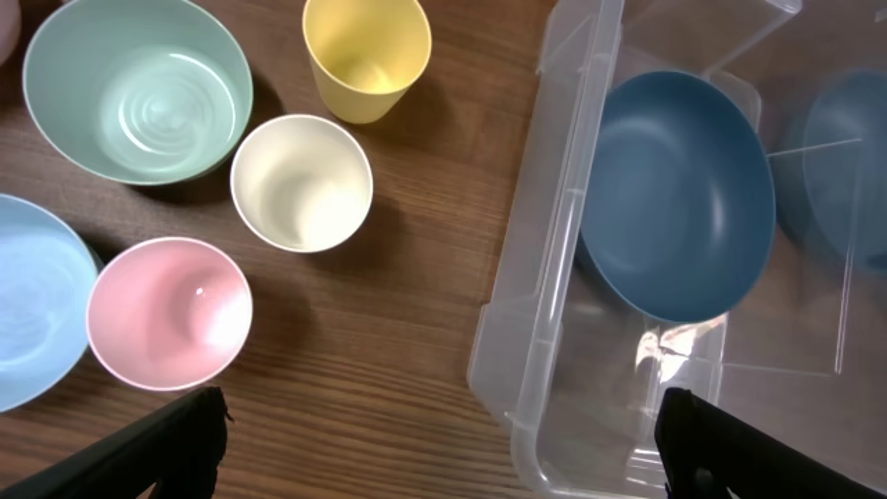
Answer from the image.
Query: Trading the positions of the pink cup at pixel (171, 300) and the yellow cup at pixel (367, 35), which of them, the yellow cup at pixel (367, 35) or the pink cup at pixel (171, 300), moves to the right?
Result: the pink cup
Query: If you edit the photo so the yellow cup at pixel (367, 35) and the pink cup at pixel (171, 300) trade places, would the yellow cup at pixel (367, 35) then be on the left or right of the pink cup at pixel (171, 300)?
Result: left
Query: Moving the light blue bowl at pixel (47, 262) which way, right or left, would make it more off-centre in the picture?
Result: left
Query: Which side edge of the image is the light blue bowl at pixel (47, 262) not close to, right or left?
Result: right
